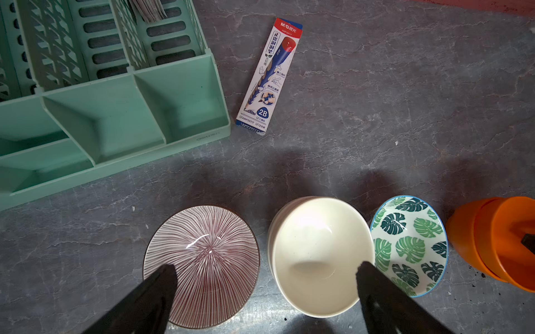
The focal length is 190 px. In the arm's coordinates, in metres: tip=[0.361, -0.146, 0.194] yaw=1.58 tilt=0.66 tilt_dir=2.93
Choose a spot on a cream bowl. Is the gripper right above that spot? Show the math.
Cream bowl: at (320, 244)
Where the gripper would land: (249, 233)
Error right in the picture: about 0.097 m
Error up in the picture: about -0.022 m
Picture right, in the arm's axes = (cos(yaw), sin(yaw)) = (cos(1.58), sin(1.58)) = (-0.009, 1.000)
Picture up, in the arm's axes = (-sin(yaw), cos(yaw)) = (-1.000, -0.009)
Move = error right * picture right + error up * picture up = 0.097 * (-0.009, 1.000) + (-0.022) * (-1.000, -0.009) = (0.021, 0.097) m
Target = tip + move = (0.361, -0.146) + (0.021, 0.097) = (0.382, -0.049) m
Length of the move = sqrt(0.021^2 + 0.097^2) = 0.099 m
Lined up (within 0.02 m)? 0.099 >= 0.02, so no
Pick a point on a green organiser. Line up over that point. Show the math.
Green organiser: at (103, 108)
Where the gripper would land: (249, 233)
Error right in the picture: about -0.169 m
Error up in the picture: about 0.133 m
Picture right, in the arm's axes = (cos(yaw), sin(yaw)) = (cos(1.58), sin(1.58)) = (-0.009, 1.000)
Picture up, in the arm's axes = (-sin(yaw), cos(yaw)) = (-1.000, -0.009)
Move = error right * picture right + error up * picture up = -0.169 * (-0.009, 1.000) + 0.133 * (-1.000, -0.009) = (-0.131, -0.170) m
Target = tip + move = (0.361, -0.146) + (-0.131, -0.170) = (0.230, -0.316) m
Length of the move = sqrt((-0.131)^2 + (-0.170)^2) = 0.215 m
Lined up before moving (within 0.02 m)? 0.215 >= 0.02, so no
